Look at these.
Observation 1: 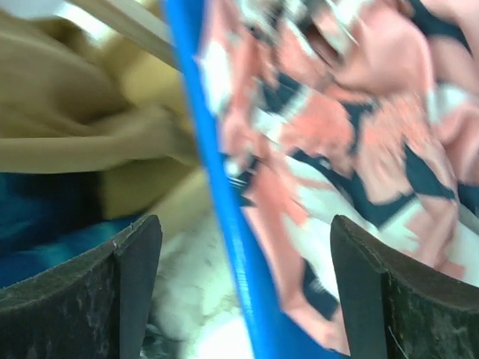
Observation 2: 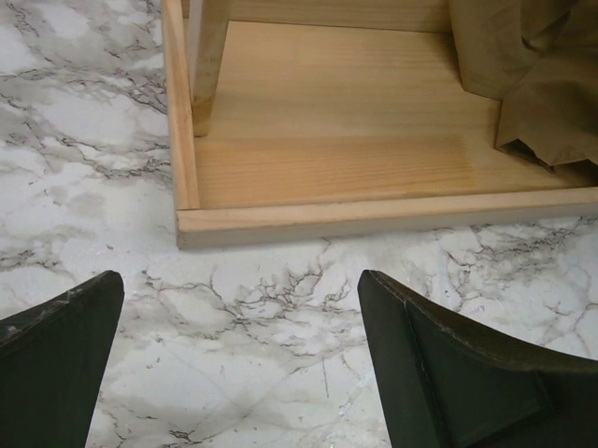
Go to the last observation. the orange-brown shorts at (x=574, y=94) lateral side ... Right
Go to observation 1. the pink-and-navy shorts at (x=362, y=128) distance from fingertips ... 11.4 cm
